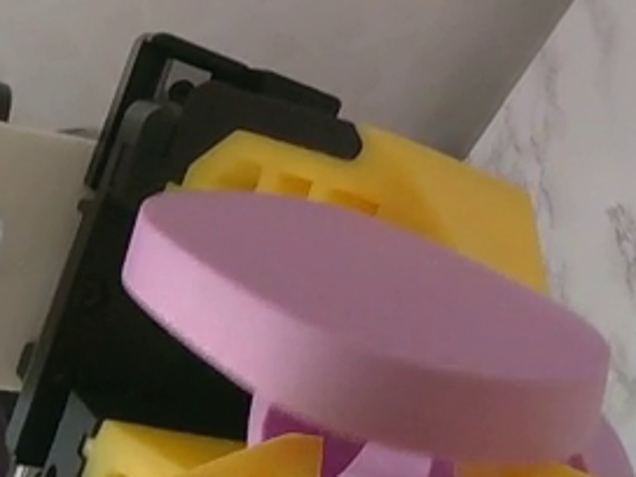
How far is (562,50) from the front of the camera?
25.03 inches

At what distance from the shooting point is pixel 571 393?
3.10 inches

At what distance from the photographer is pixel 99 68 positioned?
0.669m

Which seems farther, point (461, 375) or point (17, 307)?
point (17, 307)

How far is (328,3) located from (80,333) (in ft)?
1.759

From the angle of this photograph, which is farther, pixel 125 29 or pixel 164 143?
pixel 125 29

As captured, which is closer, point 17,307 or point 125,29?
point 17,307

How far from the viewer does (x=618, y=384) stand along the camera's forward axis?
0.508 m

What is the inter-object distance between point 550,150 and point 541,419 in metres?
0.564

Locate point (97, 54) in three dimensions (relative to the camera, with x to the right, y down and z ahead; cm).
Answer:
(-15.9, -13.3, 66.2)

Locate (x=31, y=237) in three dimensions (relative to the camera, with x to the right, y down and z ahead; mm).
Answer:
(-54, -1, 179)

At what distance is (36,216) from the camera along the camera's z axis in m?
0.179

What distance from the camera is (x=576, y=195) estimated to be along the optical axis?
1.905 ft

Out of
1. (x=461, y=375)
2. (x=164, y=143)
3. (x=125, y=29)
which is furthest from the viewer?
(x=125, y=29)

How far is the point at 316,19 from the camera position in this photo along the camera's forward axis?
68.1cm

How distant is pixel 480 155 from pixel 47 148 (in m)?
0.543

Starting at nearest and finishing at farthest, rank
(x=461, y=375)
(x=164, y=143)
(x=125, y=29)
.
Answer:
(x=461, y=375) → (x=164, y=143) → (x=125, y=29)

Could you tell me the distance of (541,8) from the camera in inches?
28.15

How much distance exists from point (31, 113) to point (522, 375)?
2.144 ft

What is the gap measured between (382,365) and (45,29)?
24.45 inches

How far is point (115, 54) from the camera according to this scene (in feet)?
2.181

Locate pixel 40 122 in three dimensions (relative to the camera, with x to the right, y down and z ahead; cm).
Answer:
(-20.4, -8.7, 68.8)
